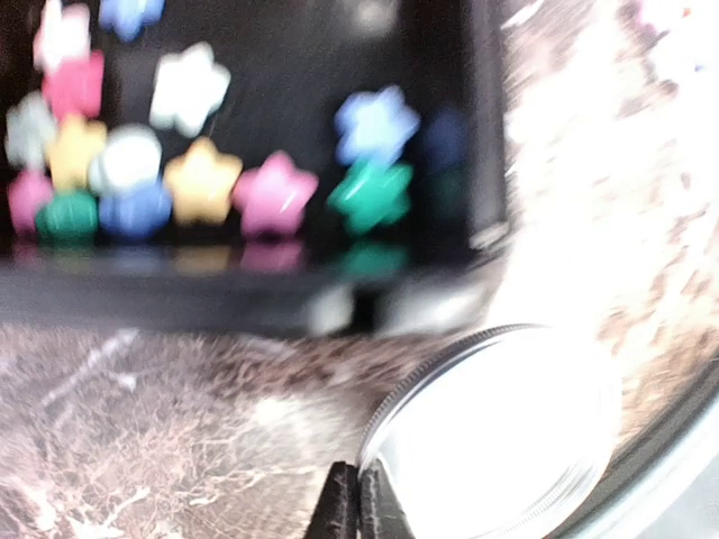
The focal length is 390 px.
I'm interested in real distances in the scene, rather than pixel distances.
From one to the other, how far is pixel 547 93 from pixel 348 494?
0.160 meters

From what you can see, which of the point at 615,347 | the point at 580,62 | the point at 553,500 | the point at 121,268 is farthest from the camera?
the point at 615,347

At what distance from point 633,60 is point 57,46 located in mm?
254

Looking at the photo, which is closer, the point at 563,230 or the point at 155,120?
the point at 155,120

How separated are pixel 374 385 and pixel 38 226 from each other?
131 millimetres

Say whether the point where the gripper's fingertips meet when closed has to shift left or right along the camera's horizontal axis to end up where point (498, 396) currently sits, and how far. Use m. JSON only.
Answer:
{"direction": "right", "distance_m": 0.036}

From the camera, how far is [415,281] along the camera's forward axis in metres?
0.085

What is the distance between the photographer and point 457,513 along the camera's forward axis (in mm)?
101

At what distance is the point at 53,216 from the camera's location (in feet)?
0.309

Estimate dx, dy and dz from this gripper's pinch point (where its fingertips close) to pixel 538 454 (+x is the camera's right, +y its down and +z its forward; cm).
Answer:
(5.5, 0.1, 0.6)

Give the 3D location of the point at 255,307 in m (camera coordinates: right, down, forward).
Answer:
(-0.020, 0.008, 0.079)

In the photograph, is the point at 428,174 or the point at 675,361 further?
the point at 675,361

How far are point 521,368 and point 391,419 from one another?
1.42 inches

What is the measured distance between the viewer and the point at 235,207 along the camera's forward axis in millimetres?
115

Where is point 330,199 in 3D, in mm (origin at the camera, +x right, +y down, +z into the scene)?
(-6, -23, 123)

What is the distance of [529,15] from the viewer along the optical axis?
12.9 cm

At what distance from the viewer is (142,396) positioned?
12.5cm

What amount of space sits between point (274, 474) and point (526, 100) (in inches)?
7.13

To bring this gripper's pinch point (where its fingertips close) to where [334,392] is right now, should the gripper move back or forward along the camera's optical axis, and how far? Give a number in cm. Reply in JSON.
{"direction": "forward", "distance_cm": 4.5}

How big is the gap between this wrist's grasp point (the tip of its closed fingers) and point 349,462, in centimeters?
5.5

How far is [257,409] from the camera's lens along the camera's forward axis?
0.437ft

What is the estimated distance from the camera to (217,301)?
78 mm

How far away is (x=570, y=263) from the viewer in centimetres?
14.7

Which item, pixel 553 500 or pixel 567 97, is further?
pixel 567 97

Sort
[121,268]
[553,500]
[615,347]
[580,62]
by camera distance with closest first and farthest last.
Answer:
[121,268]
[553,500]
[580,62]
[615,347]

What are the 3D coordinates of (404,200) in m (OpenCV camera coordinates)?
(0.017, -0.022, 0.118)

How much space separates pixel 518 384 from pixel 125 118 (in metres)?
0.147
